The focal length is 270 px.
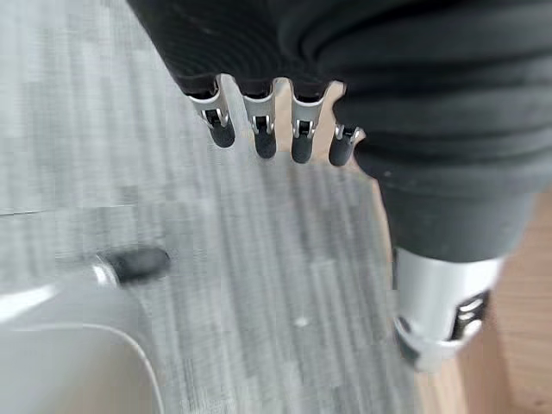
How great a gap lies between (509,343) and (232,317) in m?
0.849

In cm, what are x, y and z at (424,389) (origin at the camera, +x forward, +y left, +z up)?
(75.7, -39.6, -47.0)

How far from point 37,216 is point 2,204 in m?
0.058

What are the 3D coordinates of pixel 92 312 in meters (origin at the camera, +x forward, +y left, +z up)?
(0.237, 0.167, -0.080)

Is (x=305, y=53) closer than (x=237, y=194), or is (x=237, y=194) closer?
(x=305, y=53)

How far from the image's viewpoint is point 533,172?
1.96 inches

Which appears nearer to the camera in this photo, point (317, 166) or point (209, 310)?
point (209, 310)

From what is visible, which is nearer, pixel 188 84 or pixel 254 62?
pixel 254 62

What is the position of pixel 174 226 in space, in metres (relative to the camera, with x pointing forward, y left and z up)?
(0.585, 0.235, -0.010)

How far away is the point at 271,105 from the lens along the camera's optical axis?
151mm

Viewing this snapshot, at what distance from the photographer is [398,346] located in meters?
0.091

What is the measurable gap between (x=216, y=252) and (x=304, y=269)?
0.226m

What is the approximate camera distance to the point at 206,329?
1.901ft

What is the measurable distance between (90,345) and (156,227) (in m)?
0.404

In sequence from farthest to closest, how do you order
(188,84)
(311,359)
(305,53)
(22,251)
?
(311,359), (22,251), (188,84), (305,53)

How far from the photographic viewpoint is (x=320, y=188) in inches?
29.20

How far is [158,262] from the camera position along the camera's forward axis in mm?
549

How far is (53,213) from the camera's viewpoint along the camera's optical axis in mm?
509

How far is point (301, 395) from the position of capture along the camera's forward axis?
63.9cm

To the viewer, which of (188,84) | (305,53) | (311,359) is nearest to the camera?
(305,53)

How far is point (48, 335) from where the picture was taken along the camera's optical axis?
19.3 cm

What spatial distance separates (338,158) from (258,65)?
0.353 feet

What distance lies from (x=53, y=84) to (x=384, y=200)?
28.77 inches
